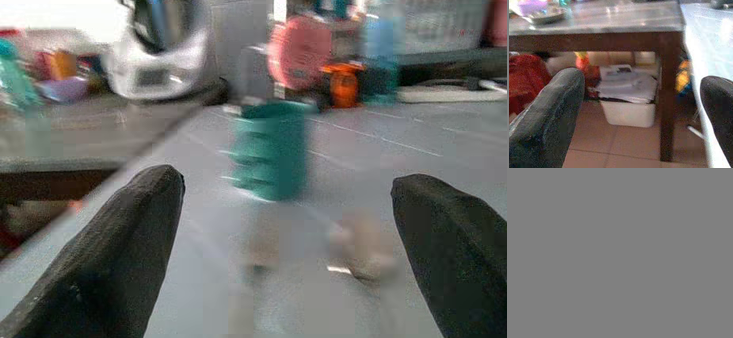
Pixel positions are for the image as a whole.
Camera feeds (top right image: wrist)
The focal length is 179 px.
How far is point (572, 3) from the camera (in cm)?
96.2
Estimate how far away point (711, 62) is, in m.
0.285
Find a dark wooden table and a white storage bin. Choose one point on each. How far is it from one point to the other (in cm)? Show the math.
Dark wooden table: pixel (595, 28), depth ≈ 53.6 cm
White storage bin: pixel (627, 104), depth ≈ 97.3 cm
Difference across the image ≈ 32.7 cm
Depth difference = 97.3 - 53.6 = 43.7 cm
Straight-line distance = sqrt(difference across the image^2 + depth difference^2) = sqrt(32.7^2 + 43.7^2) = 54.6 cm
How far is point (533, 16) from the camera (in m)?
0.672
